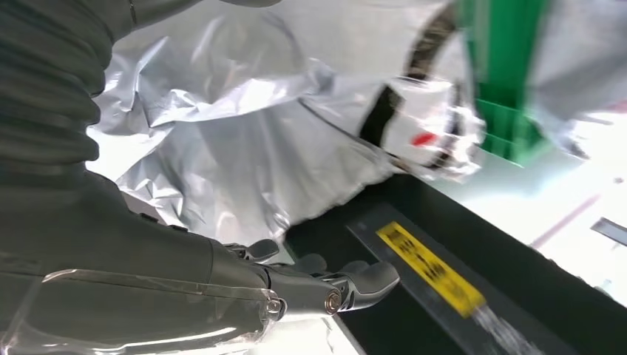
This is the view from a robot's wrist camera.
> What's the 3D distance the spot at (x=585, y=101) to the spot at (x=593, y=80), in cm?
2.1 centimeters
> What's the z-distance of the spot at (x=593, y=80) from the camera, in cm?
31.8 centimeters
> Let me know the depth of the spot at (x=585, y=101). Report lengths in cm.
32.5 centimeters
